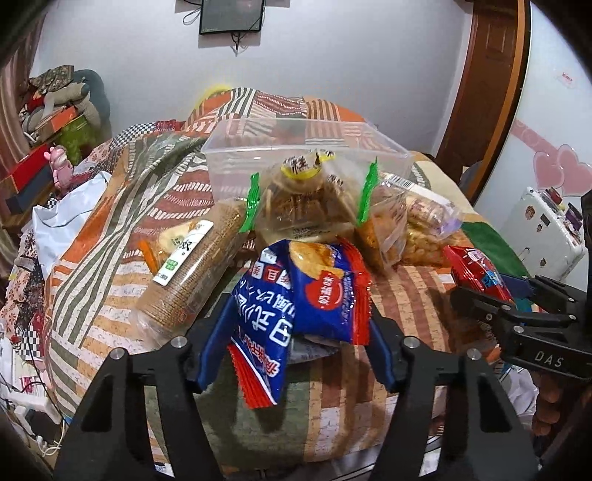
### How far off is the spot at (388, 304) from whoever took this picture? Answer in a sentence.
The camera is separated from the spot at (388, 304) by 15.3 cm.

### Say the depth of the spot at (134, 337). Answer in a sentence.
The camera's distance to the spot at (134, 337) comes out to 12.6 cm.

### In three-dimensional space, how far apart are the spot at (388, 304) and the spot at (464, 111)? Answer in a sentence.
distance from the spot at (388, 304) to the spot at (464, 111) is roughly 231.8 cm

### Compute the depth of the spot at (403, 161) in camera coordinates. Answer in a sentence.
Seen from the camera, the spot at (403, 161) lies at a depth of 24.8 cm.

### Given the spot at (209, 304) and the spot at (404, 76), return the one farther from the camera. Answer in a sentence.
Between the spot at (209, 304) and the spot at (404, 76), the more distant from the lens is the spot at (404, 76).

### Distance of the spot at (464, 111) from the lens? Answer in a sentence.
From the lens, the spot at (464, 111) is about 142.3 cm away.

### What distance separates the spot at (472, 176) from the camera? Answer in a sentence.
Seen from the camera, the spot at (472, 176) lies at a depth of 132.0 cm.

